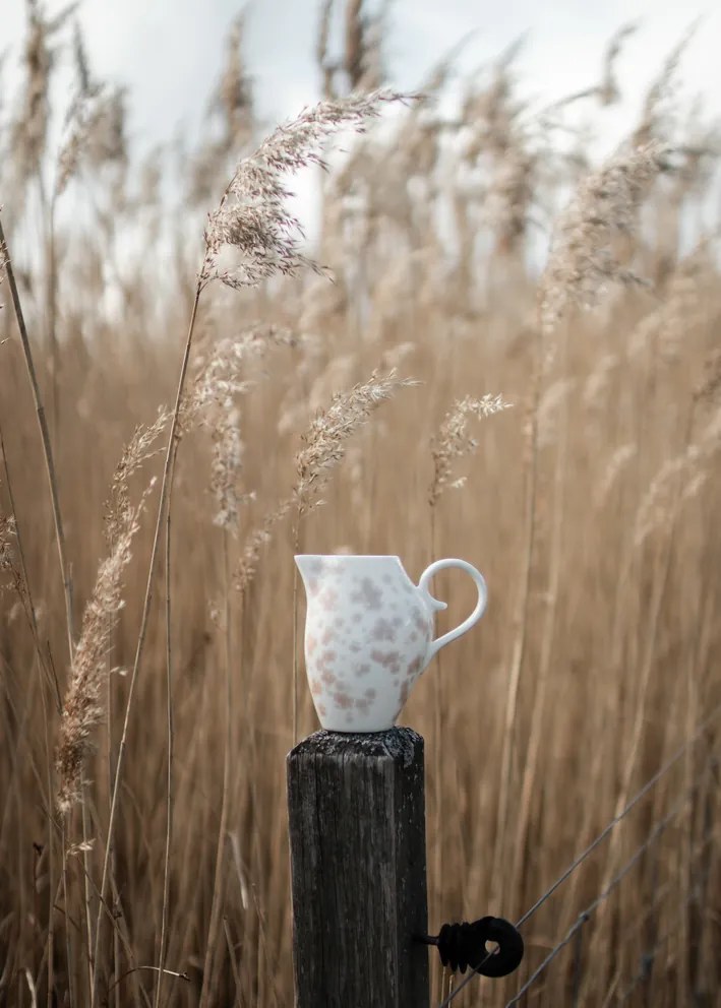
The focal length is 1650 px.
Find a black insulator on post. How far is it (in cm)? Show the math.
Pixel: (475, 948)
Edges: (419, 940), (523, 949)
Apparent size = √((523 - 419)² + (949 - 940)²) = 104 px
Physical size ≈ 6.7 cm
Distance from the camera = focal length · physical size / apparent size = 1650 · 6.7 / 104 = 106.3 cm
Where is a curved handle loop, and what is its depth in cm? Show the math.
Pixel: (442, 605)
Edges: (426, 664), (458, 560)
Apparent size = √((458 - 426)² + (664 - 560)²) = 109 px
Physical size ≈ 7.2 cm
Distance from the camera = focal length · physical size / apparent size = 1650 · 7.2 / 109 = 109.0 cm
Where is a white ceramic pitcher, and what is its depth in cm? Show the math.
Pixel: (370, 636)
Edges: (334, 730), (399, 559)
Apparent size = √((399 - 334)² + (730 - 559)²) = 183 px
Physical size ≈ 11.4 cm
Distance from the camera = focal length · physical size / apparent size = 1650 · 11.4 / 183 = 102.8 cm
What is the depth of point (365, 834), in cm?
98.6
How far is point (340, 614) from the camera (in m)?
1.027
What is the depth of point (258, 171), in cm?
105.2
